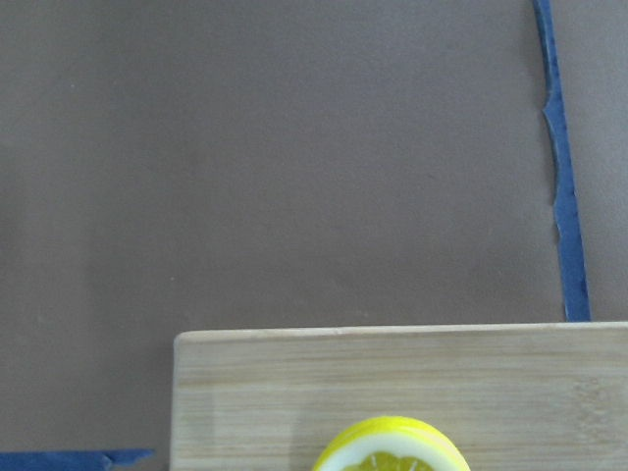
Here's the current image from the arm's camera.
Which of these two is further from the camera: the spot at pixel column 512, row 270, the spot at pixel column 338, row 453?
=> The spot at pixel column 512, row 270
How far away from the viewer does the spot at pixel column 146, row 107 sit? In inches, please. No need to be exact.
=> 8 inches
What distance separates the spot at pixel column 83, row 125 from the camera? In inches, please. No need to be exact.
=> 8 inches
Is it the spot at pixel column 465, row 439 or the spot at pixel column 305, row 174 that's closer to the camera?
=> The spot at pixel column 465, row 439
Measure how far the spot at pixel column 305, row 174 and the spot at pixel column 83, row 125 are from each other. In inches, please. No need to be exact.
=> 4 inches
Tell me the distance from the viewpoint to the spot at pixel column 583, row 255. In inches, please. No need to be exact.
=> 8 inches
